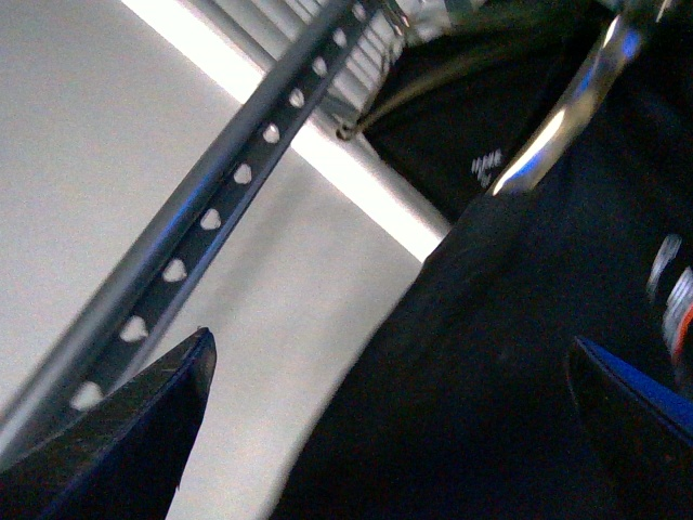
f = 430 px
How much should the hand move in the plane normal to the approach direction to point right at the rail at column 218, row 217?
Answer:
To center the rail at column 218, row 217 on the tool axis, the gripper moves 5.1 inches to the left and 3.7 inches down.
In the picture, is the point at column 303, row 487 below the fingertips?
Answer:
Yes.
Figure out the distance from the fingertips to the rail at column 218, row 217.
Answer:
The fingertips are 13.1 inches from the rail at column 218, row 217.
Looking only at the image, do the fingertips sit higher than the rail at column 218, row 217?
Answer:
No.
